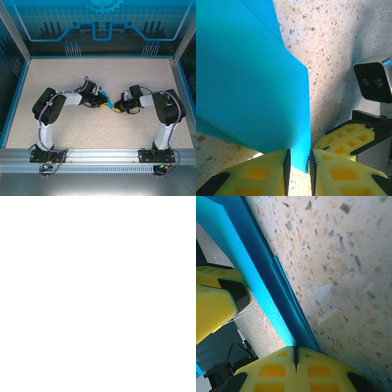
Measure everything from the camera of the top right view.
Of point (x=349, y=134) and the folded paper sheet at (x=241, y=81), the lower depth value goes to the folded paper sheet at (x=241, y=81).
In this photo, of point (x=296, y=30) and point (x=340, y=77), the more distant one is point (x=340, y=77).
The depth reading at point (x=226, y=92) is 2.9in.
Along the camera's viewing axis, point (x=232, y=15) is 2.5in out.
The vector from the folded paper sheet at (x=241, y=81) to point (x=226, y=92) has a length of 0.4in.
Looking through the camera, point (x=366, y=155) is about 4.6in away.
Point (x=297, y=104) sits 4.4in from the camera.
